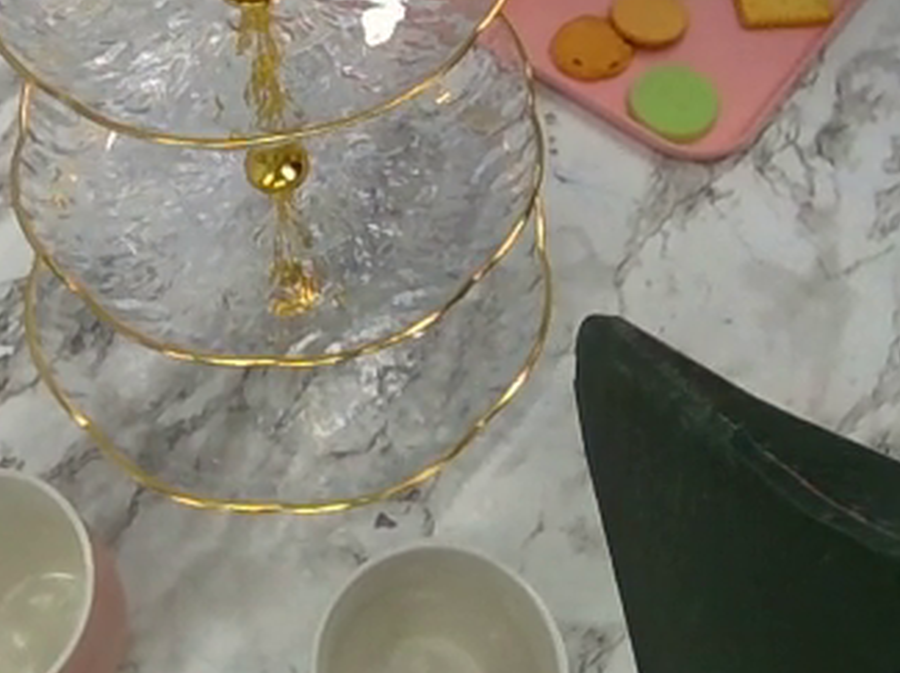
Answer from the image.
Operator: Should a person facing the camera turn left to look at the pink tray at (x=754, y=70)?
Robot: yes
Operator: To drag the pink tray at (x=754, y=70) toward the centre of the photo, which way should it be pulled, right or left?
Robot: left
